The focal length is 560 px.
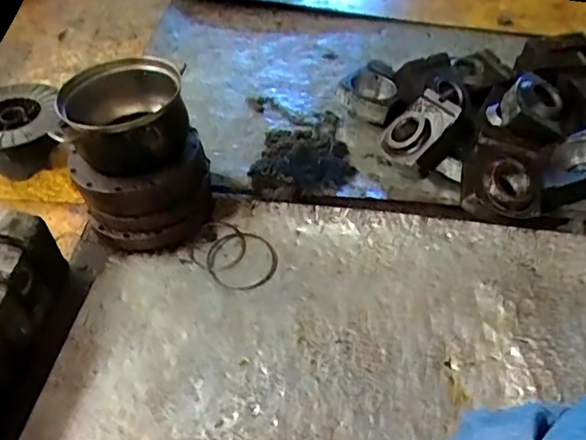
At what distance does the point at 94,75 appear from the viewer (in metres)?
1.099

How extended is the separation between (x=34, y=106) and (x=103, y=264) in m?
0.553

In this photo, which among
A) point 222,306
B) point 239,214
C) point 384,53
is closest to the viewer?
point 222,306

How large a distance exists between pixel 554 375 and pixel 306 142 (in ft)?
2.133

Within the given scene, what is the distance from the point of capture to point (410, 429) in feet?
2.821

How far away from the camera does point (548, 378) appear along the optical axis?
2.929ft

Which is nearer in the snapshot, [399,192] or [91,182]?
[91,182]

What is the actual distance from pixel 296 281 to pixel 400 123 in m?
0.385

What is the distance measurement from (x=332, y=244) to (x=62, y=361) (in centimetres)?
50.8

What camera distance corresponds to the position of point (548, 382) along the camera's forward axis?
0.888m

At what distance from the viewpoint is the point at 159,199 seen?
1035mm

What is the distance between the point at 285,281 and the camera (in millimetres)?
1011

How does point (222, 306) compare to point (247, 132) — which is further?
point (247, 132)

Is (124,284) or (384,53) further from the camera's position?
(384,53)

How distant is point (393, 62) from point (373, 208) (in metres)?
0.621

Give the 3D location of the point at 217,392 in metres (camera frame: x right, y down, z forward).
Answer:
(-0.121, 0.276, 0.900)

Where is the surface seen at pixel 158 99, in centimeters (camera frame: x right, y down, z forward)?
(-26.8, -24.1, 111.9)

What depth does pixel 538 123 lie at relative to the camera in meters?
1.106

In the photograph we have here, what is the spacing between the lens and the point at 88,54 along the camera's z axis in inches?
69.40

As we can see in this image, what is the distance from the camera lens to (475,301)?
3.154ft

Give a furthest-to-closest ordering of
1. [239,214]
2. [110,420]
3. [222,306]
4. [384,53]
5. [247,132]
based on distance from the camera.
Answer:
[384,53] → [247,132] → [239,214] → [222,306] → [110,420]

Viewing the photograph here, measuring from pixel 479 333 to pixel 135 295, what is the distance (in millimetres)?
607

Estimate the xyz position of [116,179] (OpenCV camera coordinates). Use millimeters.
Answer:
(-327, -74, 1033)
